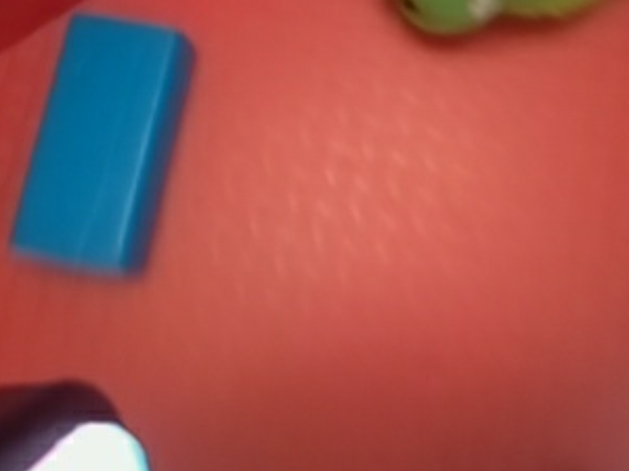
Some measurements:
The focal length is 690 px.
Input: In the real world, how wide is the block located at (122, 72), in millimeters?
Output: 30
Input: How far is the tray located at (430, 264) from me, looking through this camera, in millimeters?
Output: 177
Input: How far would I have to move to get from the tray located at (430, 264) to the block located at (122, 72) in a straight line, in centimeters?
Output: 8.9
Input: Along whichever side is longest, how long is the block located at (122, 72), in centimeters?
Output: 5.9
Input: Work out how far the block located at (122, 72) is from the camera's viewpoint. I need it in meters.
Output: 0.163
